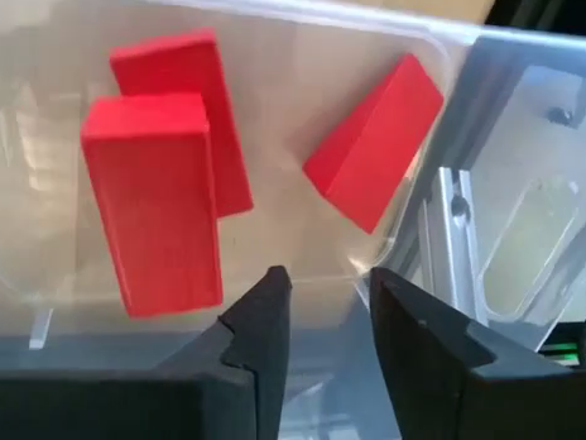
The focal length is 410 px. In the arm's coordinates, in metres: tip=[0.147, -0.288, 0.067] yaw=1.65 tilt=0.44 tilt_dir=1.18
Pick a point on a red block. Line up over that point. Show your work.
Red block: at (145, 132)
Where the gripper would land: (241, 178)
Offset right in the picture ≈ -0.037 m
Offset up in the picture ≈ 0.041 m
Picture right, in the arm's axes = (cos(yaw), sin(yaw)) = (cos(1.65), sin(1.65)) = (-0.079, 0.997)
Picture up, in the arm's axes = (-sin(yaw), cos(yaw)) = (-0.997, -0.079)
Move = offset right × picture right + offset up × picture up = -0.037 × (-0.079, 0.997) + 0.041 × (-0.997, -0.079) = (-0.038, -0.040) m
Target = tip + move = (0.147, -0.288) + (-0.038, -0.040) = (0.109, -0.328) m
Distance to move = √((-0.038)² + (-0.040)²) = 0.055 m
Lined up to begin with (within 0.02 m)? 0.055 ≥ 0.02, so no
